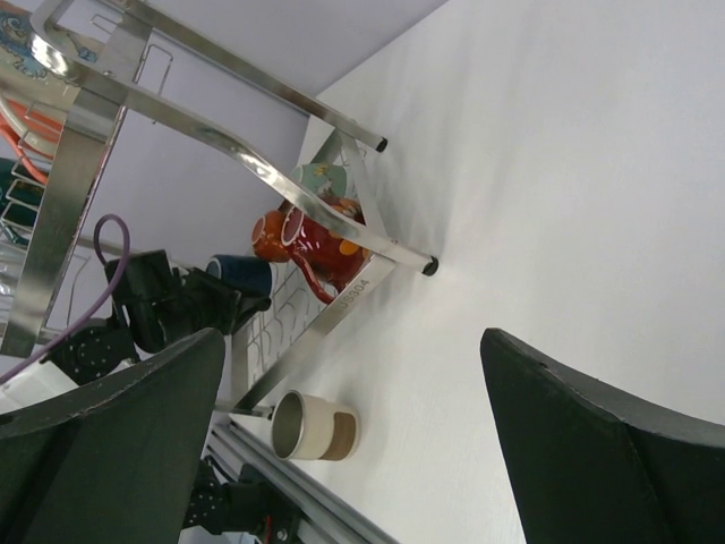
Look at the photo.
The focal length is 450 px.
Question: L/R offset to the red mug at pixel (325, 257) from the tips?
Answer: 3.8 cm left

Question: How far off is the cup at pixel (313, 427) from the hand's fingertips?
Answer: 36.9 cm

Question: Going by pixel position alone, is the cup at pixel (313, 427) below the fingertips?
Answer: yes

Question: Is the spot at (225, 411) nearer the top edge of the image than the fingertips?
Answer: no

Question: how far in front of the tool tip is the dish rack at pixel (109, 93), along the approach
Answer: 26.5 cm

